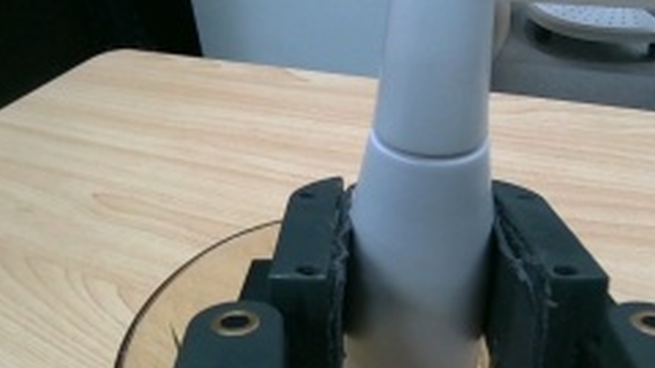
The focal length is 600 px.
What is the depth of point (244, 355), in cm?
6.4
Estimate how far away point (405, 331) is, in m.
0.092
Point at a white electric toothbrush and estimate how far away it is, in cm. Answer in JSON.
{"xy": [421, 200], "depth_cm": 8.4}
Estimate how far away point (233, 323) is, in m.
0.072
